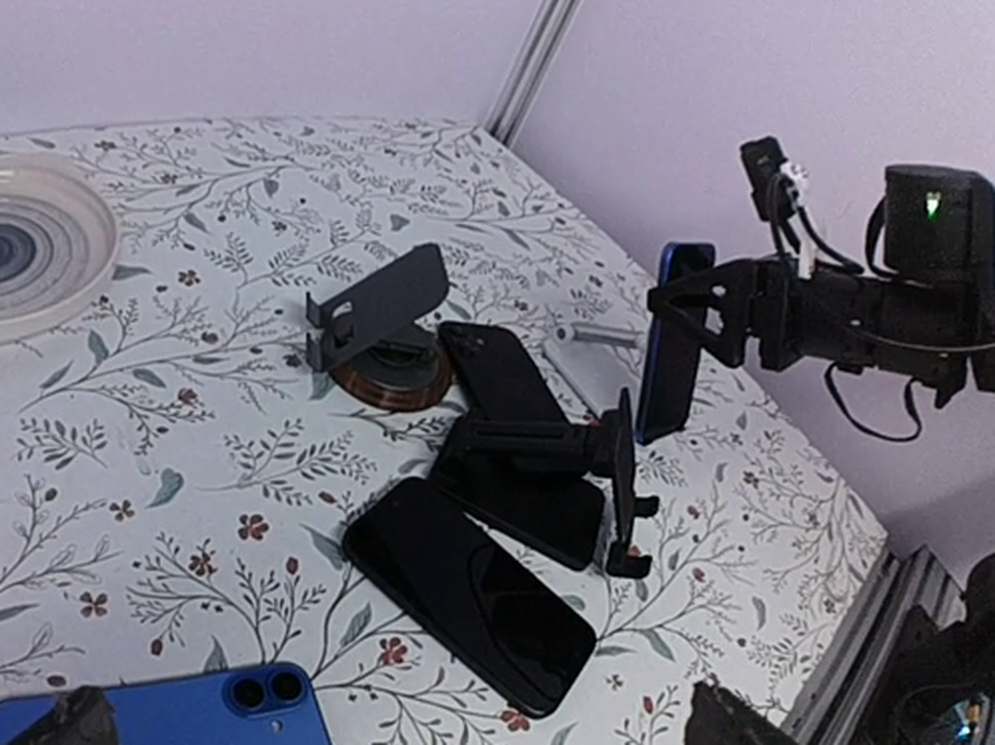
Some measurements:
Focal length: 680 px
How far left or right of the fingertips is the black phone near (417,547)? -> Right 0.3in.
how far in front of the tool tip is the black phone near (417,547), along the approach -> About 8.9in.
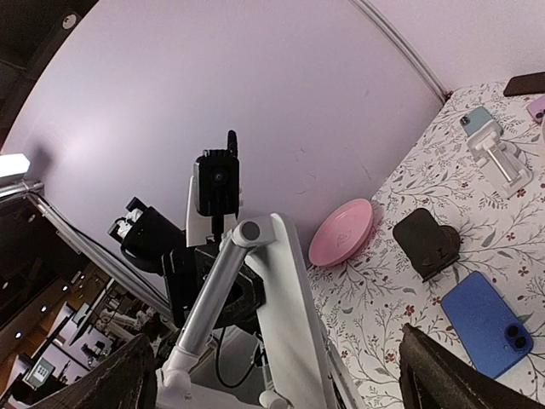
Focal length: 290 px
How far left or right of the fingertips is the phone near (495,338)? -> Right 9.7in.
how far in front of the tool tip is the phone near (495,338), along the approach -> About 3.3in.
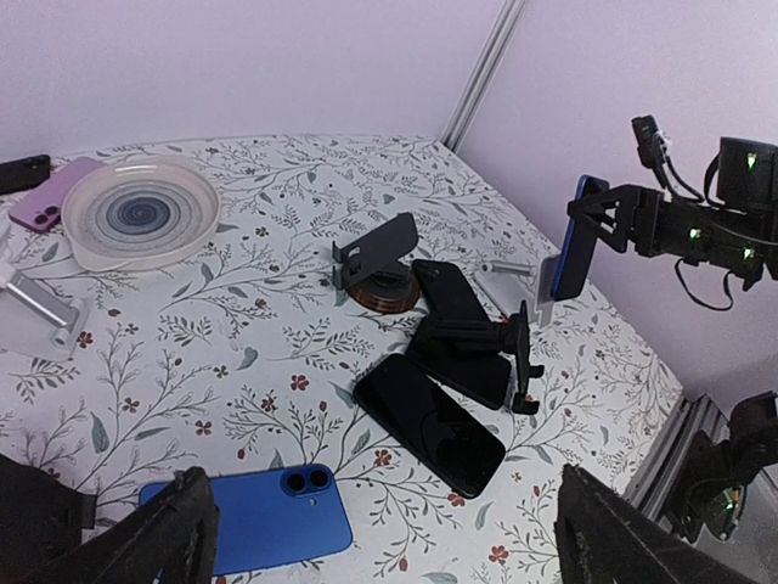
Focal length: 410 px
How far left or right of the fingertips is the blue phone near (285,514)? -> Left 2.8in.
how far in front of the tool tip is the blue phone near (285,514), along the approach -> About 4.0in.
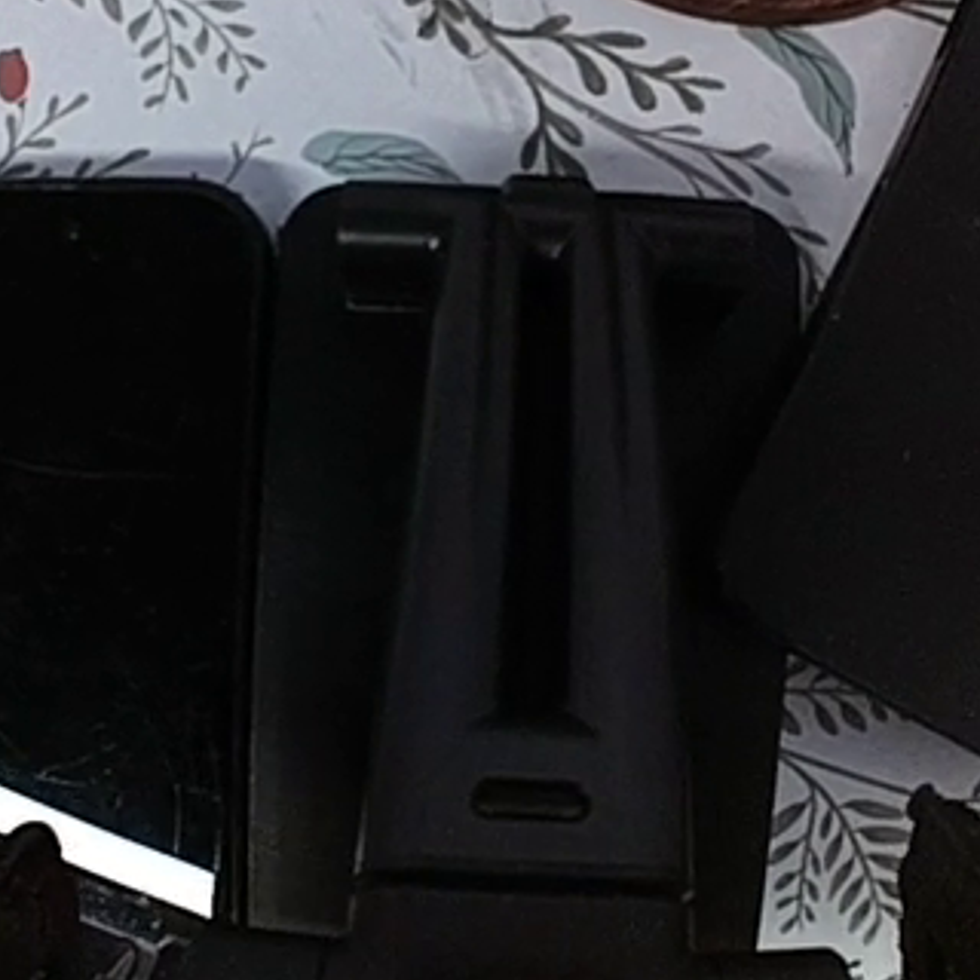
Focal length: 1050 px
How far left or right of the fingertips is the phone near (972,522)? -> Right 2.5in.
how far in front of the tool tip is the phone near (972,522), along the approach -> About 1.6in.
